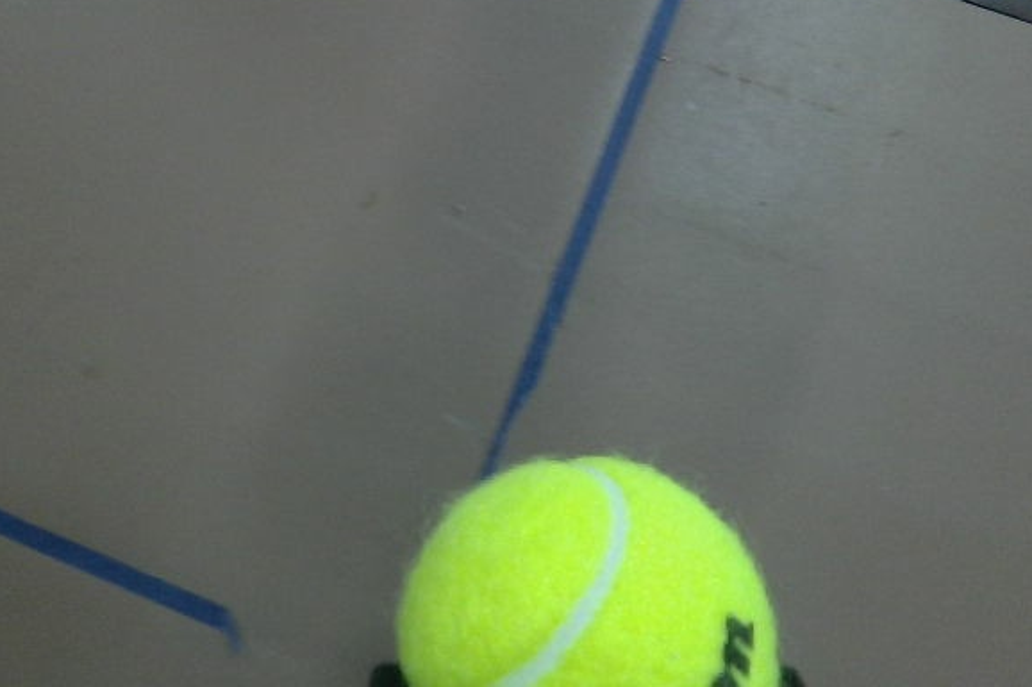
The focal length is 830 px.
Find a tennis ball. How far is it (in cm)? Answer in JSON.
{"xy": [582, 571], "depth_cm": 14.0}
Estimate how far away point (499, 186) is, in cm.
40.0
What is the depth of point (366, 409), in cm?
38.2
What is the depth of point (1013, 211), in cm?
38.9
